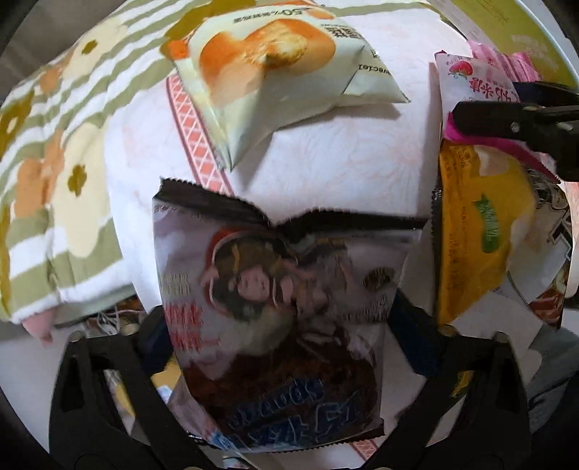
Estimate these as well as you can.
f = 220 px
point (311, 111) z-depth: 0.109m
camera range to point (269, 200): 0.120m
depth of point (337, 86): 0.094m
